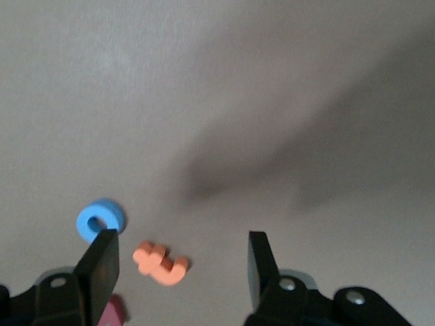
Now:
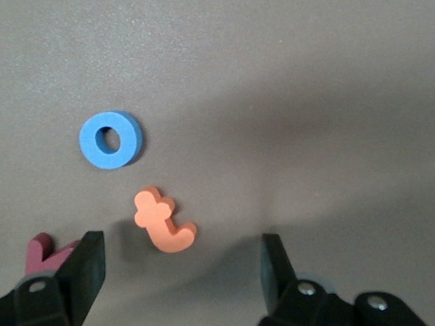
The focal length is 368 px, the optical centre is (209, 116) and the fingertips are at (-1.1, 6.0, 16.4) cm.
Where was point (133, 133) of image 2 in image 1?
[113, 216]
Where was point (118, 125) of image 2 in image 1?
[102, 213]
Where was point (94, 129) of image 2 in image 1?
[85, 220]
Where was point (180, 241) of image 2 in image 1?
[176, 276]
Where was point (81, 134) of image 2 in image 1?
[78, 227]
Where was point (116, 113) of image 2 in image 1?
[99, 205]
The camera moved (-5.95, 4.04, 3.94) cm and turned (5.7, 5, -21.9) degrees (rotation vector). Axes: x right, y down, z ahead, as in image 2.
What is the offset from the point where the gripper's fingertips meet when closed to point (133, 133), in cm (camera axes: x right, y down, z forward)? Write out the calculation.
Match in image 1: (113, 216)
Lens distortion: small
Without the rotation = (113, 216) rotated by (-5.7, -5, 21.9) degrees = (36, 207)
Shift in x = 36 − 133 = -97 px
Pixels from centre = 36 − 209 = -173 px
Depth = (focal length × move right − pixels from centre × move ahead) / shift = (368 × (-5.95) − (-173) × 3.94) / (-97) = (-2189.6 − (-681.62)) / (-97) = -1507.98 / (-97) = 15.5 cm
Right of the camera = (x − centre x) × depth / focal length = (133 − 209) × 15.5 / 368 = -3.2 cm
Down from the camera = (y − centre y) × depth / focal length = (133 − 116) × 15.5 / 368 = 0.7 cm
From the fingertips = (right, down, depth) − fingertips = (-3.2, 0.7, 15.5) − (-1.1, 6.0, 16.4) = (-2.1, -5.3, -0.9) cm
If I closed now, would that point be between the fingertips? no
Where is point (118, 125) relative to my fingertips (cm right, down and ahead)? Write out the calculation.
Match in image 1: (102, 213)
Lens distortion: small
Without the rotation = (102, 213) rotated by (-5.7, -5, 21.9) degrees = (26, 200)
Shift in x = 26 − 118 = -92 px
Pixels from centre = 26 − 209 = -183 px
Depth = (focal length × move right − pixels from centre × move ahead) / shift = (368 × (-5.95) − (-183) × 3.94) / (-92) = (-2189.6 − (-721.02)) / (-92) = -1468.58 / (-92) = 16.0 cm
Right of the camera = (x − centre x) × depth / focal length = (118 − 209) × 16.0 / 368 = -4.0 cm
Down from the camera = (y − centre y) × depth / focal length = (125 − 116) × 16.0 / 368 = 0.4 cm
From the fingertips = (right, down, depth) − fingertips = (-4.0, 0.4, 16.0) − (-1.1, 6.0, 16.4) = (-2.9, -5.6, -0.4) cm
If I closed now, would that point be between the fingertips? no
